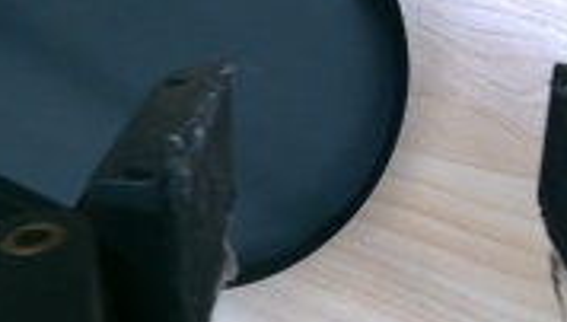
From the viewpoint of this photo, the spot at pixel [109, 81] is 0.268 metres away.
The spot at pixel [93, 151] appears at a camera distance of 0.269 metres.
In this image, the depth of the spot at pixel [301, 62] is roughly 0.264 metres.
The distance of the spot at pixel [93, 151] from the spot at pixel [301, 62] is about 0.085 metres.
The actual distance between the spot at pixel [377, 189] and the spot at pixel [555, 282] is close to 0.078 metres.
